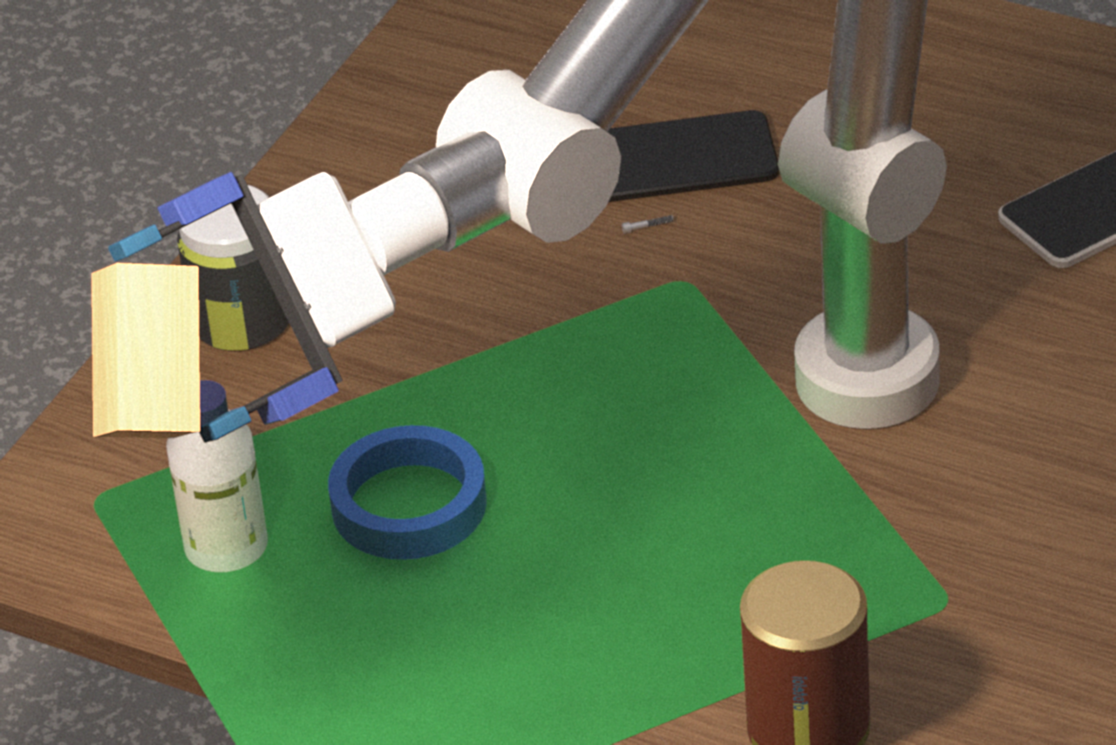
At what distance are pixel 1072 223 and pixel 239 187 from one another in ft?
2.54

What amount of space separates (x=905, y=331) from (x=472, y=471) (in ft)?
0.96

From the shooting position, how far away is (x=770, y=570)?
98.20 inches

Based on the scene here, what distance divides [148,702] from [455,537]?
2.759 ft

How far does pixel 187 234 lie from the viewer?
2.79 metres

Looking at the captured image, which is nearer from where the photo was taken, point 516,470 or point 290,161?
point 516,470

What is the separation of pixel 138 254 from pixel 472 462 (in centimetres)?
124.4

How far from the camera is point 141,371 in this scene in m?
2.26

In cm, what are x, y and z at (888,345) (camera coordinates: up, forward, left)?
(1.8, 272.2, -21.2)

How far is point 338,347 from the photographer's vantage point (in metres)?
2.84

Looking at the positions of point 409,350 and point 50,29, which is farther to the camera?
point 50,29

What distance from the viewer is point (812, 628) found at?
8.058 ft

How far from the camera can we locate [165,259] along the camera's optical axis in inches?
153.07

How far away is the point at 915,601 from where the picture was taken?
262.2 cm

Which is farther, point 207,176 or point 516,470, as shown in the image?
point 207,176

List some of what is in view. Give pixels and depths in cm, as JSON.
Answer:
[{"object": "can", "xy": [806, 656], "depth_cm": 245.2}]

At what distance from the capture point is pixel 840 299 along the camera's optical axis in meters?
2.70

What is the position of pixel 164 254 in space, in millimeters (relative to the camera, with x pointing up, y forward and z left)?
(109, 3894, 362)
